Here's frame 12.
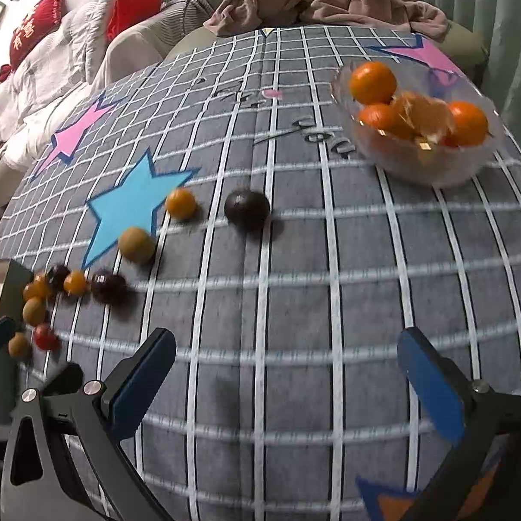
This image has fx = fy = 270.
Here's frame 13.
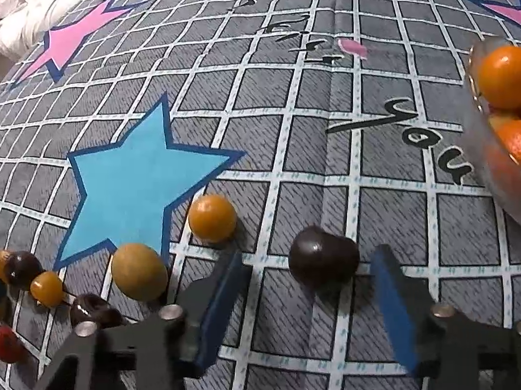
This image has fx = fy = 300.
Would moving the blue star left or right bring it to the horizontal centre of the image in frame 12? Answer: Right.
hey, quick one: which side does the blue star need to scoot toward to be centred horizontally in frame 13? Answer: Right.
